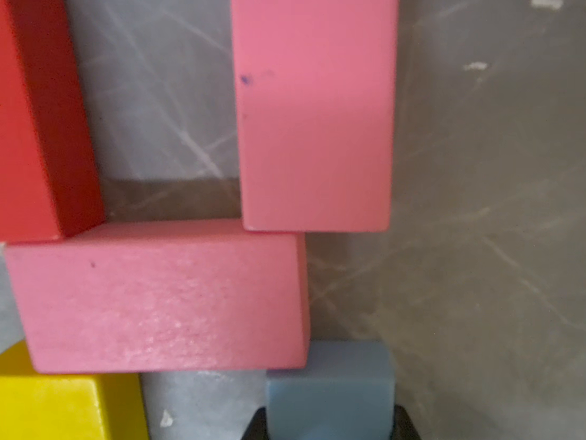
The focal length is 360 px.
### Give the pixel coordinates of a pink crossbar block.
[162, 299]

